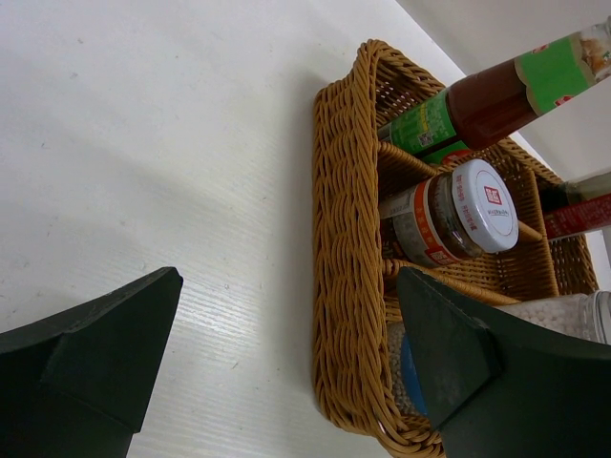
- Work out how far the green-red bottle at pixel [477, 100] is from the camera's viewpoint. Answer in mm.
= 249
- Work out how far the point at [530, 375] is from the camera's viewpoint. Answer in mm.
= 63
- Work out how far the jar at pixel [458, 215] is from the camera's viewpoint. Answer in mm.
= 226
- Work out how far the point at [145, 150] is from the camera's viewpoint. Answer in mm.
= 215
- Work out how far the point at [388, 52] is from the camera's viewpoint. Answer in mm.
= 295
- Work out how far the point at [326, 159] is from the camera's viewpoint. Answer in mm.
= 280
